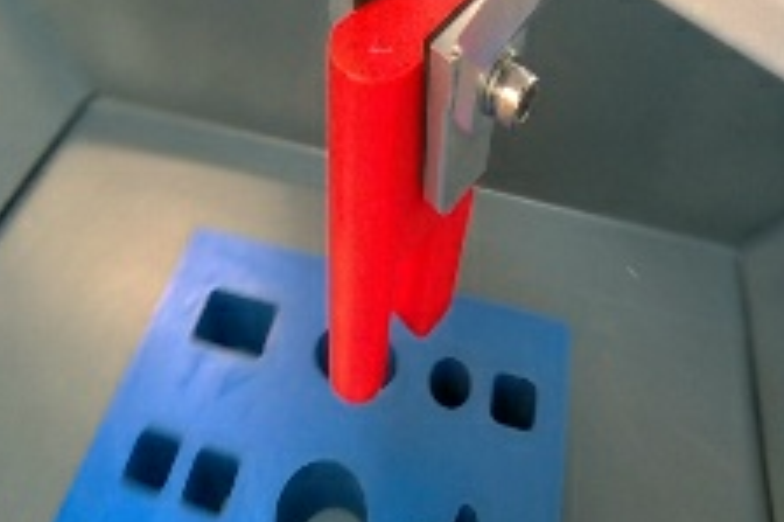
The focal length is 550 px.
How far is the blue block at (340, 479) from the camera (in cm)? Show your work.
Actual size: about 23.0 cm
Edges: (83, 467), (558, 490)
Size in pixels = sqrt((558 - 83)^2 + (490 - 467)^2) = 476 px
Depth = focal length * actual size / size in pixels = 550 * 23.0 / 476 = 26.6 cm
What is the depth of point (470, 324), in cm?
30.2
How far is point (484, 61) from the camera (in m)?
0.109
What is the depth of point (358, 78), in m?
0.114
